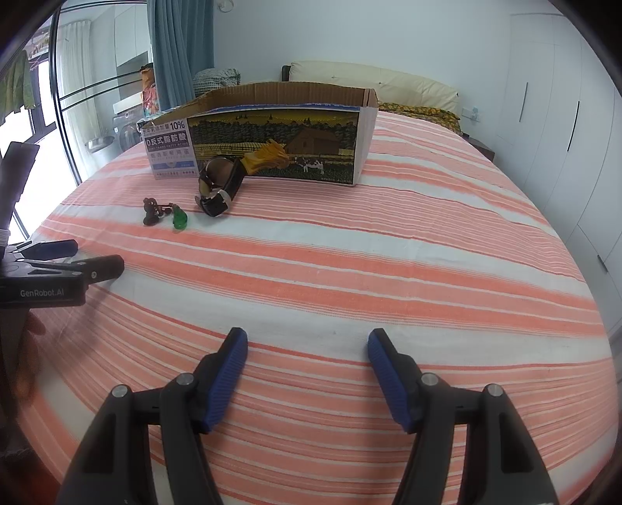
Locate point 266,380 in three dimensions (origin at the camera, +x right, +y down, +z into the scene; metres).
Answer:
(-0.020, 0.054, 0.106)

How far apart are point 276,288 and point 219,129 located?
0.186 meters

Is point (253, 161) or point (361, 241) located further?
point (253, 161)

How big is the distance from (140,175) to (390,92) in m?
2.252

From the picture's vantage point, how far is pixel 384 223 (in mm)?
192

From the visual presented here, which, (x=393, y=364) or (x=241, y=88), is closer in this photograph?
(x=393, y=364)

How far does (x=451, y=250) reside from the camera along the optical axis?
0.561ft

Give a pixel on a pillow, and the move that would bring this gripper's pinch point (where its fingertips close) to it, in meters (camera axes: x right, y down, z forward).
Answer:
[373, 80], offset (0.607, -1.750, 1.481)

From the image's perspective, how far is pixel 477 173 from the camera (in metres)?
0.302

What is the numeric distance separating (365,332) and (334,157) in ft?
0.561

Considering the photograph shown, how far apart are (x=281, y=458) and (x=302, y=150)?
24.2cm

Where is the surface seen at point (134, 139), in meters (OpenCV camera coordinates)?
(-1.727, -1.294, 1.669)

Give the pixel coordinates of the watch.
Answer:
(220, 185)

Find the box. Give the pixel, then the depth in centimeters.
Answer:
[272, 140], 21.2 centimeters

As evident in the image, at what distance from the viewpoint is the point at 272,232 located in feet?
0.603

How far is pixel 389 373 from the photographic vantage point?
8.5 centimetres

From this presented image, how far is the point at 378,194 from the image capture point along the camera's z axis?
0.226 m

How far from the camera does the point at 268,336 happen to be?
123mm

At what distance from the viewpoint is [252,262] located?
0.161 m

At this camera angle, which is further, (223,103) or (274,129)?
(223,103)
